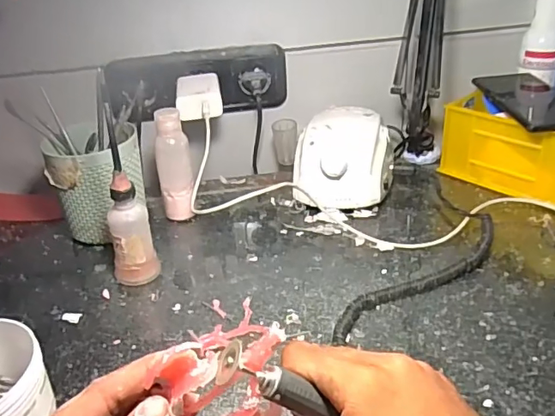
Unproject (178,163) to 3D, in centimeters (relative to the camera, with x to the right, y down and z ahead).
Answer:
(-10.7, -4.8, 56.2)

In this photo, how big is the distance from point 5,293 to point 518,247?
49.8 cm

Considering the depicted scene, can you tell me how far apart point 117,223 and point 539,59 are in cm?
54.6

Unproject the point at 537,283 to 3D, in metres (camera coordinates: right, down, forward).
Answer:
(0.226, 0.065, 0.480)

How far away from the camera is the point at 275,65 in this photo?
656 mm

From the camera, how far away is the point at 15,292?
0.494 meters

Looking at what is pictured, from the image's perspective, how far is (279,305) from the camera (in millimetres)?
464

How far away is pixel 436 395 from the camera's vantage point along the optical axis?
0.258 m

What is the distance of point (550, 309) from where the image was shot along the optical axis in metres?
0.453

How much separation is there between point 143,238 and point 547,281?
0.362 meters

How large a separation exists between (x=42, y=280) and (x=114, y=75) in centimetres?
26.8

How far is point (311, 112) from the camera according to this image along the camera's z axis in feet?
2.286

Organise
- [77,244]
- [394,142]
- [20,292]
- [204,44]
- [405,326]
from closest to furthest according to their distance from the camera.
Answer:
[405,326]
[20,292]
[77,244]
[204,44]
[394,142]

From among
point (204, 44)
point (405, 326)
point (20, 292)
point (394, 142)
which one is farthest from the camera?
point (394, 142)

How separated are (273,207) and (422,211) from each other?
164 mm

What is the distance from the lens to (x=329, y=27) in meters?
0.645

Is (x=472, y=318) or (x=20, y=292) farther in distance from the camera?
(x=20, y=292)

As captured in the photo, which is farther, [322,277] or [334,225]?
[334,225]

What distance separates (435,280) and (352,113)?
0.802 ft

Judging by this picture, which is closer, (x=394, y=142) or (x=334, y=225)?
(x=334, y=225)

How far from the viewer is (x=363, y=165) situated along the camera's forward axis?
577 millimetres

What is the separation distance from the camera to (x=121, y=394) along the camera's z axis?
257 mm

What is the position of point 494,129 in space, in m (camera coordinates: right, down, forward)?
(0.236, -0.087, 0.592)
